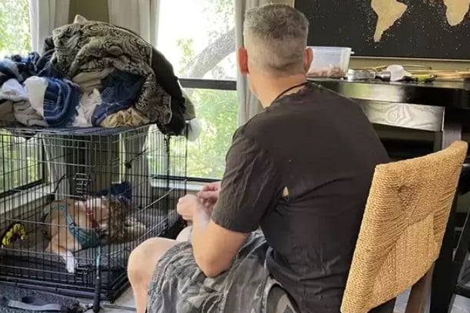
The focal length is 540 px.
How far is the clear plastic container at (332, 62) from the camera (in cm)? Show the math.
Endpoints: (311, 62), (349, 62)
Real size ≈ 14.6 cm
Size in pixels = 349 - 311 = 38 px
Distance from the camera = focal length × real size / size in pixels = 540 × 14.6 / 38 = 207.5 cm
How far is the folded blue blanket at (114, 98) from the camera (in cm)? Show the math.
Endpoints: (116, 70), (98, 126)
Real size ≈ 27.2 cm
Size in pixels = √((116 - 98)² + (126 - 70)²) = 59 px
Distance from the camera = focal length × real size / size in pixels = 540 × 27.2 / 59 = 248.9 cm
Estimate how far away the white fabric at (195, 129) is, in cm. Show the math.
Endpoints: (195, 118), (193, 141)
Real size ≈ 13.3 cm
Size in pixels = √((195 - 193)² + (141 - 118)²) = 23 px
Distance from the camera = focal length × real size / size in pixels = 540 × 13.3 / 23 = 312.3 cm
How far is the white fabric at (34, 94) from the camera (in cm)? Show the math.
Endpoints: (43, 77), (38, 115)
Real size ≈ 16.8 cm
Size in pixels = √((43 - 38)² + (115 - 77)²) = 38 px
Distance from the camera = focal length × real size / size in pixels = 540 × 16.8 / 38 = 238.7 cm
